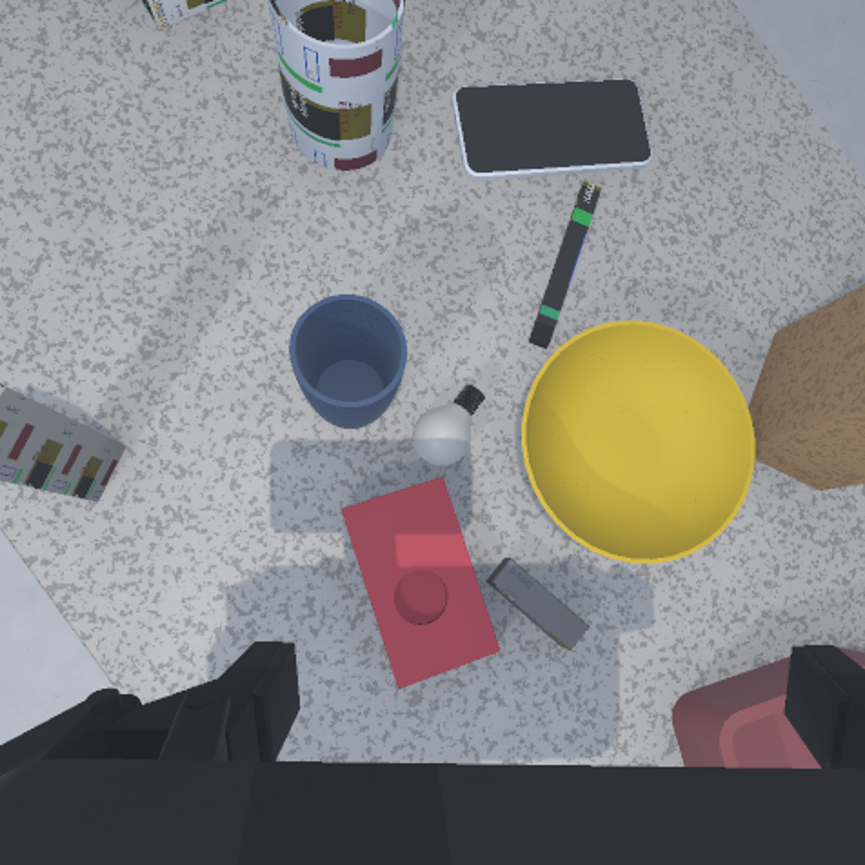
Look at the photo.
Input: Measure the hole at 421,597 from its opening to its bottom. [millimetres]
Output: 7
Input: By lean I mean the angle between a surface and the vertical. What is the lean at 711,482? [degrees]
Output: 38
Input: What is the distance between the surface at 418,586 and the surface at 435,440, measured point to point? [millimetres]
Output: 94
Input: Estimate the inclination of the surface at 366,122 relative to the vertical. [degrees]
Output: 1
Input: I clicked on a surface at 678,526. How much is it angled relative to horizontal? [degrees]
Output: 52
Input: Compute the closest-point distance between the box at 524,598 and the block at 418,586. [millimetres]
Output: 9
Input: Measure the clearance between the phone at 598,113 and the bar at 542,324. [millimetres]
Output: 10
